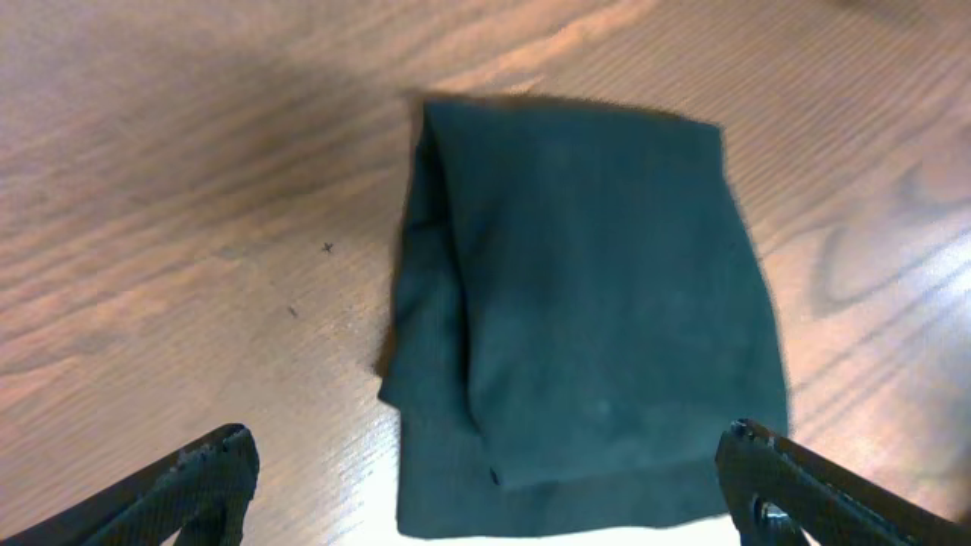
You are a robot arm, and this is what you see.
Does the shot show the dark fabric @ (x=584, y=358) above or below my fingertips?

above

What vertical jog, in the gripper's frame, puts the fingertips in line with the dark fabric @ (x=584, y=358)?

down 2.9 inches

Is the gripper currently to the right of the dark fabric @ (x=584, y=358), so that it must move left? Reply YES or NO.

NO

